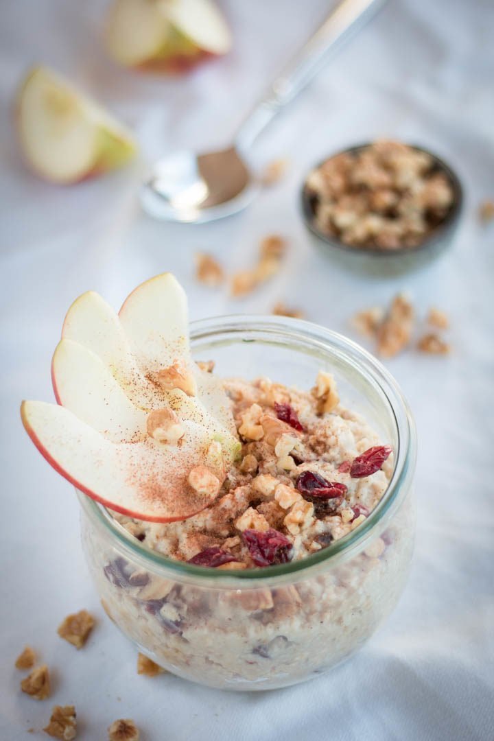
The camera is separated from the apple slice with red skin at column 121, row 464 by 0.370m.
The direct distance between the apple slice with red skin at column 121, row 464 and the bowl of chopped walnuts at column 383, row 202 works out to 0.213m.
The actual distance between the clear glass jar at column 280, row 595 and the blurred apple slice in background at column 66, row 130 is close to 0.297m.
